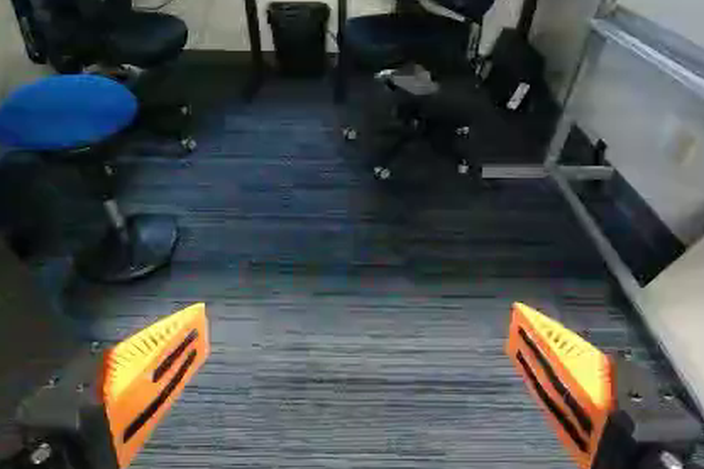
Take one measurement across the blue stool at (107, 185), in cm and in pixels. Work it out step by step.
True size ~ 59.3 cm
Endpoints: (41, 80), (159, 268)
Size in the image = sqrt((159 - 41)**2 + (268 - 80)**2) = 222 px
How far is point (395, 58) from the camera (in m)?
1.46
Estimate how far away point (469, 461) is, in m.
0.90
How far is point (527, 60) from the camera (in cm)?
220.4
